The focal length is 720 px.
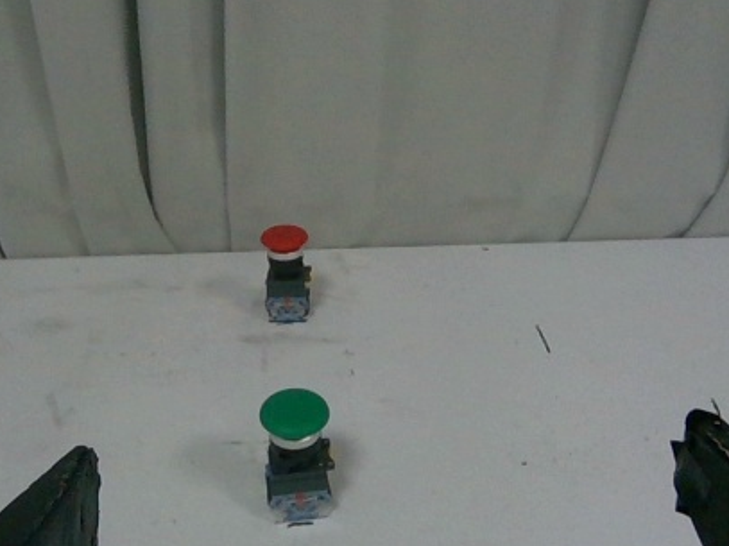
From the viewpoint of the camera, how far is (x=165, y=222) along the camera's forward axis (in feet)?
2.22

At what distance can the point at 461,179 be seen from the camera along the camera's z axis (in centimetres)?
66.9

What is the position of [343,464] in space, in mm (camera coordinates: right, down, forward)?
(-14, 124, 458)

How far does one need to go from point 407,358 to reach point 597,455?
0.506 ft

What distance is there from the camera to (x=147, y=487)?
43.5 cm

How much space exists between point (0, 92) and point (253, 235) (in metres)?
0.26

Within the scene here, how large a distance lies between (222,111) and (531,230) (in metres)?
0.32

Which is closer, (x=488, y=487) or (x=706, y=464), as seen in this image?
(x=706, y=464)

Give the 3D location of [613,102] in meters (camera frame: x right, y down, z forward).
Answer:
(0.213, -0.147, 0.637)

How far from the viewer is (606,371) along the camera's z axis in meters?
0.55

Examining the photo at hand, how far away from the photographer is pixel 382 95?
0.61 metres

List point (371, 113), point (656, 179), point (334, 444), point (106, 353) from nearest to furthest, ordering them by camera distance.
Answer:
point (334, 444), point (106, 353), point (371, 113), point (656, 179)

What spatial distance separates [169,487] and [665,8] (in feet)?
1.70

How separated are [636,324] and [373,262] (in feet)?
0.78

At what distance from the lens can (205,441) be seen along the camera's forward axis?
47.3 centimetres

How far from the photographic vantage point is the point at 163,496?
43.0cm

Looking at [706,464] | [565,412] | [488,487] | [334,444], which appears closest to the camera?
[706,464]

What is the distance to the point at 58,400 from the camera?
0.51 m

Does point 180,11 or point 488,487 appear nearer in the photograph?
point 488,487

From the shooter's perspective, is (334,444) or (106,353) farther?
(106,353)

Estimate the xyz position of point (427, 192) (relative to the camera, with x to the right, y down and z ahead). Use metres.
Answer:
(0.057, -0.075, 0.674)

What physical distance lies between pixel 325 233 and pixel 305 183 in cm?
6.0

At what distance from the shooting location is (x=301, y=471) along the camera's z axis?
1.293 feet
